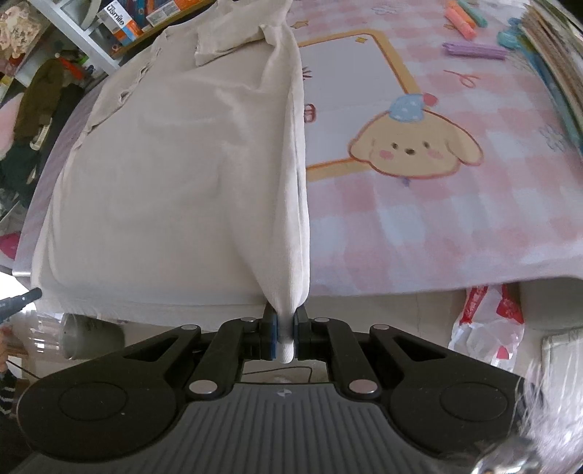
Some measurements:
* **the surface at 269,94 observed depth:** 22.1 centimeters
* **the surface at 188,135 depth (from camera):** 24.2 centimeters
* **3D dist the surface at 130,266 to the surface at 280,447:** 23.7 centimeters
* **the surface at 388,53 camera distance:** 22.1 centimeters
